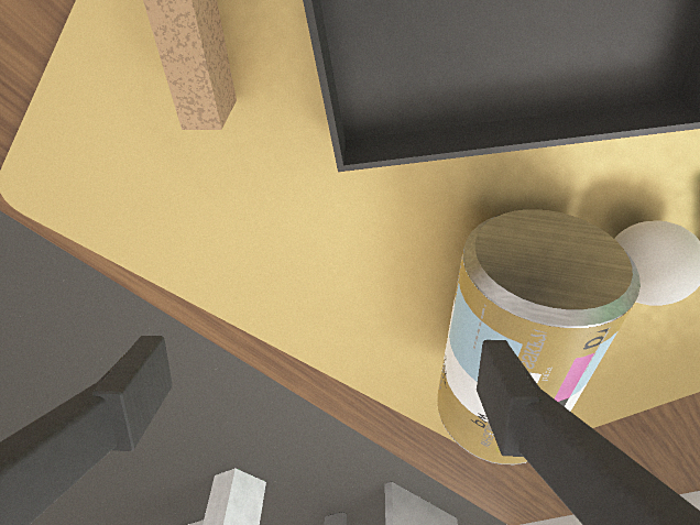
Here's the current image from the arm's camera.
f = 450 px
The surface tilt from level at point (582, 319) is 45 deg.
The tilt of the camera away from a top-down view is 43 deg.
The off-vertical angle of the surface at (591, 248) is 0 deg.
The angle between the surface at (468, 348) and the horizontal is 61 deg.
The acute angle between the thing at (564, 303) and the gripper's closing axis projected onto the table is 88 deg.
